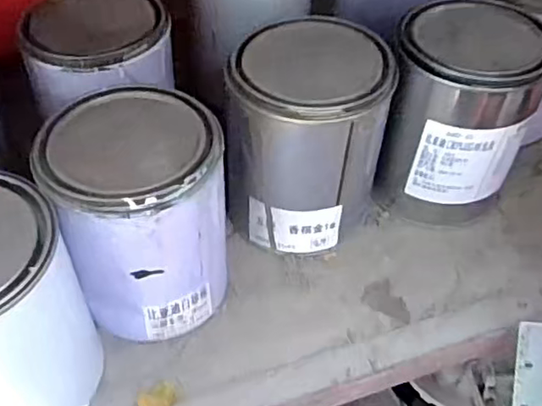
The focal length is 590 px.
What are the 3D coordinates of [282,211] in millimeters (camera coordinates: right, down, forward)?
(7, 7, 419)

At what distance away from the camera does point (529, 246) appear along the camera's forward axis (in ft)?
1.519

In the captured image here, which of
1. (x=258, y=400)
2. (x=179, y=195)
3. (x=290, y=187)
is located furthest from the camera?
(x=290, y=187)

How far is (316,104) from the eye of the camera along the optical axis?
1.181 feet

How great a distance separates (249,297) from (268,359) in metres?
0.050

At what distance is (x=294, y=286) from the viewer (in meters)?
0.425

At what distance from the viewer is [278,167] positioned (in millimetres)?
393

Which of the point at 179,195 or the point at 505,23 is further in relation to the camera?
the point at 505,23

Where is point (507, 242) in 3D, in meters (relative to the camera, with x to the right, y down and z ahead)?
(0.179, 0.031, 0.465)

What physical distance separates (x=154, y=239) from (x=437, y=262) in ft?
0.759

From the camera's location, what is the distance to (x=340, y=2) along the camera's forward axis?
20.76 inches

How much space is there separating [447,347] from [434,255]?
8.6 centimetres

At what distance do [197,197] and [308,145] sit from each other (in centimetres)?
9.2

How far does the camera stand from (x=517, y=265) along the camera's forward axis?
17.65 inches

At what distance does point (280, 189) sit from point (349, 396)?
5.62 inches

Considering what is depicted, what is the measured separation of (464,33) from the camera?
0.424 meters

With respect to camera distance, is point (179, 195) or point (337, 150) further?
point (337, 150)

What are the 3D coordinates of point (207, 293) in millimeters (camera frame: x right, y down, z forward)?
(-42, 60, 385)

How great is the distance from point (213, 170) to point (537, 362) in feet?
0.788

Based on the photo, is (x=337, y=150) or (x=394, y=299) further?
(x=394, y=299)

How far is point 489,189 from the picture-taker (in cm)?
45.1

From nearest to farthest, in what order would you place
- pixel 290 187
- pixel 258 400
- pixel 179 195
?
1. pixel 179 195
2. pixel 258 400
3. pixel 290 187

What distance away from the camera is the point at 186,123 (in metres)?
0.341
